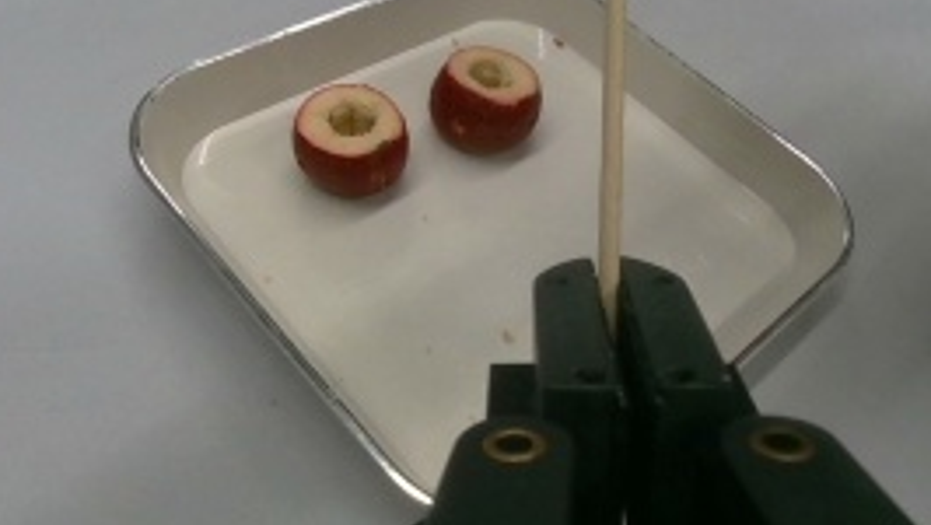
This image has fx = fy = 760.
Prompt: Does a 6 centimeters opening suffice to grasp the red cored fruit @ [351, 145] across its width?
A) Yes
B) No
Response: A

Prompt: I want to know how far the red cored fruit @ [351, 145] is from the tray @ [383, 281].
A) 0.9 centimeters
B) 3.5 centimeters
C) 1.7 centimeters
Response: B

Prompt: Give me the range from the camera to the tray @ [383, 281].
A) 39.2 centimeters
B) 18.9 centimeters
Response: B

